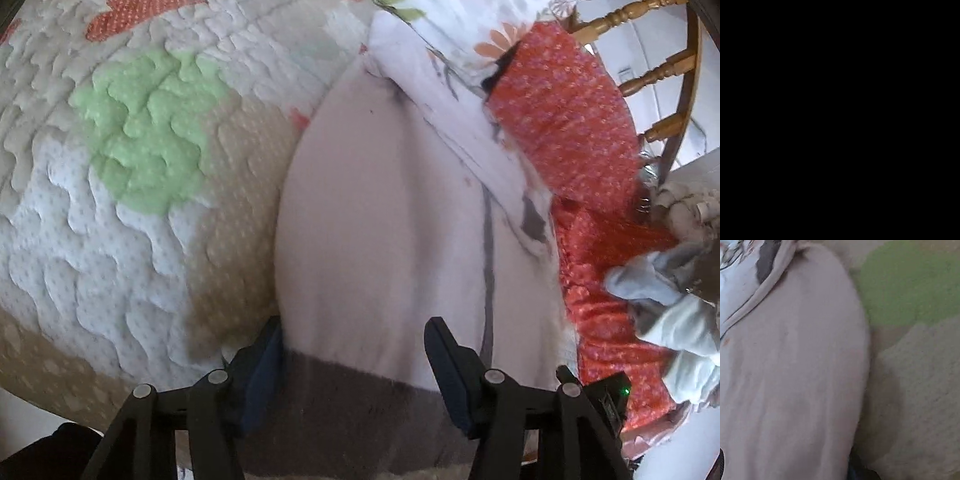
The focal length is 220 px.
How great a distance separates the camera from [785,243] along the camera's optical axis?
0.708ft

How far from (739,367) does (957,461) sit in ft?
0.698

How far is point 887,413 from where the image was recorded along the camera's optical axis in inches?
4.23

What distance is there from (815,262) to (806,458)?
0.174 m

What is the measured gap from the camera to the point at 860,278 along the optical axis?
162mm

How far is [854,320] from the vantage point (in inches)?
5.62

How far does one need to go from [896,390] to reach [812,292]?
0.118 m

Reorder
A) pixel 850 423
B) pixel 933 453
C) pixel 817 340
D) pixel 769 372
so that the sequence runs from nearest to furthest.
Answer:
pixel 933 453
pixel 850 423
pixel 817 340
pixel 769 372

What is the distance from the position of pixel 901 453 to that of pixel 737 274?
0.343 meters

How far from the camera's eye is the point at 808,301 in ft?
0.605

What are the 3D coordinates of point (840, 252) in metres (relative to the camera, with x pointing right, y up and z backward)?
(0.007, 0.105, -0.195)

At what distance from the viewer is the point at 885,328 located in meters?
0.129

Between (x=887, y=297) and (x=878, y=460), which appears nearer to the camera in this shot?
(x=878, y=460)

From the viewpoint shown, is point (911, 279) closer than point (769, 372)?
Yes

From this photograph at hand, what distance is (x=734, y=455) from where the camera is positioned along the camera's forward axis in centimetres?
15.9

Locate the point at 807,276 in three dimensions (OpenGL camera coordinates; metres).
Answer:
(-0.027, 0.082, -0.200)

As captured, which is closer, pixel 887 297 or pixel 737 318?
pixel 887 297

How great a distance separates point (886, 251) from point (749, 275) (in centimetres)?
20.2

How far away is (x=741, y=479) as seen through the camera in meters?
0.141

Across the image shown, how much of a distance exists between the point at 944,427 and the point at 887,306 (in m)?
0.080

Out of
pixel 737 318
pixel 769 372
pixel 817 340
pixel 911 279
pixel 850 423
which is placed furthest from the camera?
pixel 737 318

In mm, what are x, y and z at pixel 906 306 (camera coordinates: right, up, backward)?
(42, 33, -126)

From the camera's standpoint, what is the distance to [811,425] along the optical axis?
0.125 metres
